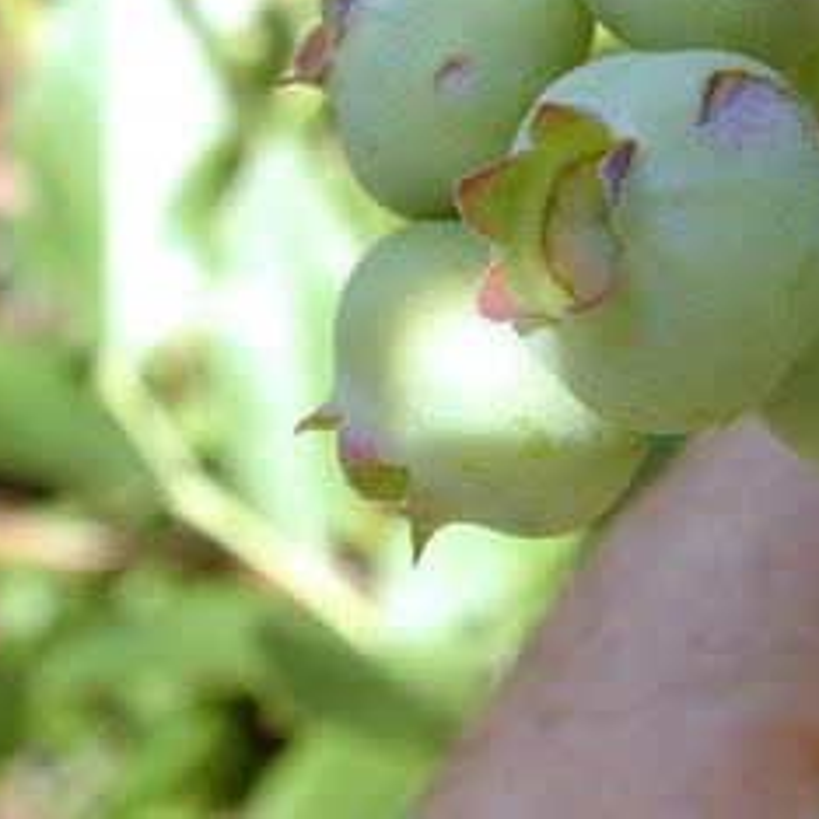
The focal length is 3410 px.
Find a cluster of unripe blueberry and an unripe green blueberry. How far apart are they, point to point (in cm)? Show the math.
Cluster of unripe blueberry: at (722, 113), depth ≈ 10.3 cm
Unripe green blueberry: at (666, 232), depth ≈ 10.2 cm
Gap across the image ≈ 0.4 cm
Depth gap = 10.3 − 10.2 = 0.1 cm
Straight-line distance = √(gap across the image² + depth gap²) = √(0.4² + 0.1²) = 0.4 cm
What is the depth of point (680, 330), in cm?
10.2
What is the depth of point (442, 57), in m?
0.109
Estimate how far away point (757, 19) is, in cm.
10.8
